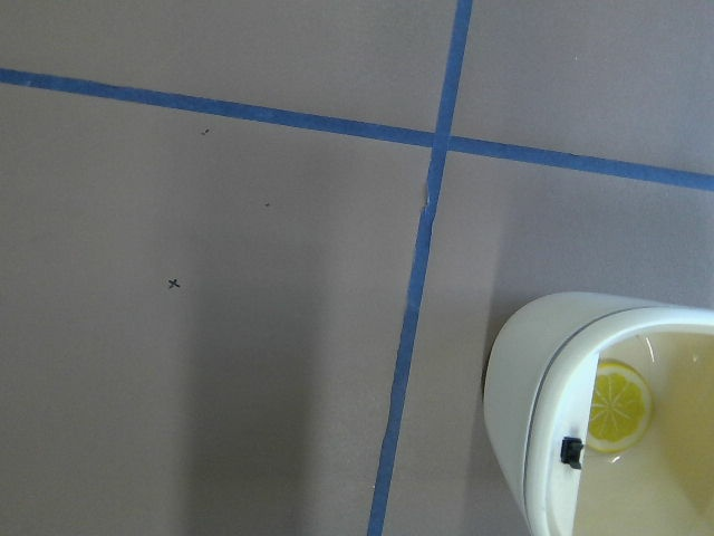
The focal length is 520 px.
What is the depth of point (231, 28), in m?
0.35
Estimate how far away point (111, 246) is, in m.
0.36
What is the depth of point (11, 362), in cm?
36.7
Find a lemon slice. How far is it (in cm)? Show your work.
Location: (616, 405)
Edges: (615, 452), (628, 365)
Span in the image = √((628 − 615)² + (452 − 365)²) = 88 px
Actual span ≈ 6.0 cm
Distance from the camera = focal length × actual span / span in the image = 520 × 6.0 / 88 = 35.5 cm
